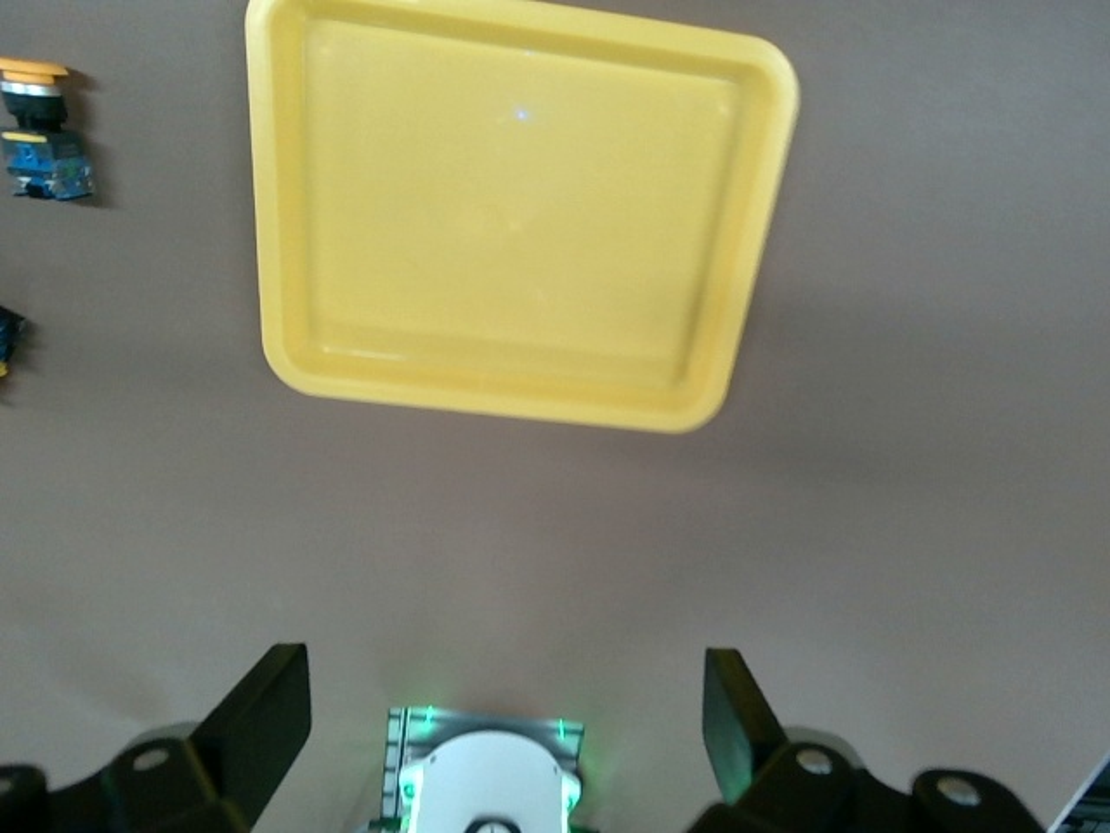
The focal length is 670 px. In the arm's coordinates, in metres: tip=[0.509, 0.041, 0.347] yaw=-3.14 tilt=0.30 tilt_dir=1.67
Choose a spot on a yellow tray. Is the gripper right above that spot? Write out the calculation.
Yellow tray: at (514, 195)
Spot straight below the gripper: (525, 307)
Offset right in the image ≈ -0.006 m
Offset up in the image ≈ 0.079 m
Image right, in the arm's axes = (cos(yaw), sin(yaw)) = (cos(-3.14), sin(-3.14)) = (-1.000, -0.002)
Image up, in the arm's axes = (-sin(yaw), cos(yaw)) = (0.002, -1.000)
Move = offset right × image right + offset up × image up = -0.006 × (-1.000, -0.002) + 0.079 × (0.002, -1.000) = (0.006, -0.079) m
Goal = tip + move = (0.509, 0.041) + (0.006, -0.079) = (0.515, -0.038) m
Length of the move = √(0.006² + (-0.079)²) = 0.079 m
Lined up (within 0.02 m)? 0.079 ≥ 0.02, so no
